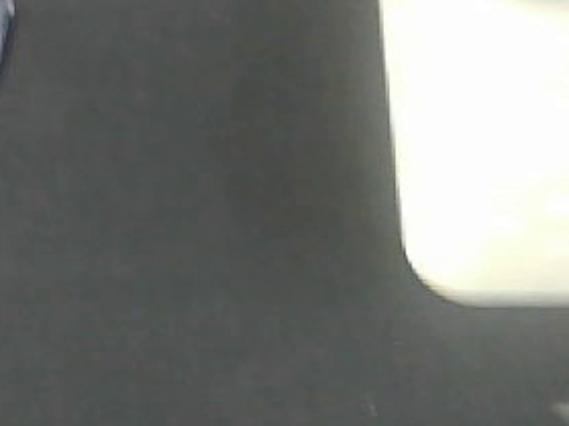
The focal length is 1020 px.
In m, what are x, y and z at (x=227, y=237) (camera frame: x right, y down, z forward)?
(-0.029, 0.012, 0.511)

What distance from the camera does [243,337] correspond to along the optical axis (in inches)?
18.65

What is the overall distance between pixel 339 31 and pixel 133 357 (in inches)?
9.52

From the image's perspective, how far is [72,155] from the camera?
54.8cm

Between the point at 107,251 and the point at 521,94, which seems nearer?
the point at 521,94

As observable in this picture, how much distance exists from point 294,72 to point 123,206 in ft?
0.43

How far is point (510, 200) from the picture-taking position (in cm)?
41.4

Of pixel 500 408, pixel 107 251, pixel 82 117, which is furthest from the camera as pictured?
pixel 82 117

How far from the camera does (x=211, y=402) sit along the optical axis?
453 mm

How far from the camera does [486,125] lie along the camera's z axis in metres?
0.38

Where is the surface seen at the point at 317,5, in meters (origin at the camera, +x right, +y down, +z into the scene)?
(0.019, -0.126, 0.619)

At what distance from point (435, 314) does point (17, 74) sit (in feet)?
0.93

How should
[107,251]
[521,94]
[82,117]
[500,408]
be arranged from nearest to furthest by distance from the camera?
[521,94], [500,408], [107,251], [82,117]

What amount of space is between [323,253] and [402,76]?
103mm

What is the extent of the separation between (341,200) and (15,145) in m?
0.18

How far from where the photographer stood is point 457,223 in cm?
43.4

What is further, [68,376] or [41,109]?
[41,109]

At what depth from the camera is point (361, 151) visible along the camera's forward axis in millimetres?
544

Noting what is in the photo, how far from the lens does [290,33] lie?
603 mm

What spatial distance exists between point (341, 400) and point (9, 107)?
26.1cm

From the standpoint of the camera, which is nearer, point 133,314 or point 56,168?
point 133,314

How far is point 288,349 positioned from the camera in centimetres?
46.9

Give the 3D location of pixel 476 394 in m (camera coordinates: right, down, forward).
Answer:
(0.084, 0.080, 0.453)
